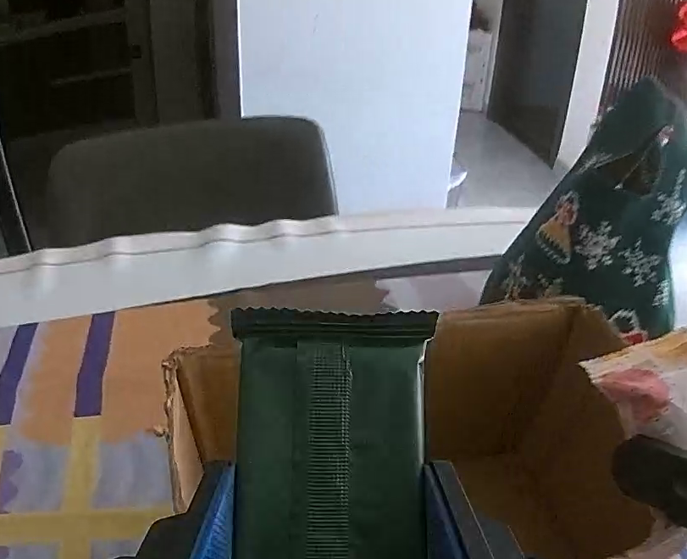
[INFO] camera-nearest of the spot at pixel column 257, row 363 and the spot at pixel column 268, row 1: the spot at pixel column 257, row 363
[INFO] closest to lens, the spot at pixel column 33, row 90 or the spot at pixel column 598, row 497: the spot at pixel column 598, row 497
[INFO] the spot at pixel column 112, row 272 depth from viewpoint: 54.2 cm
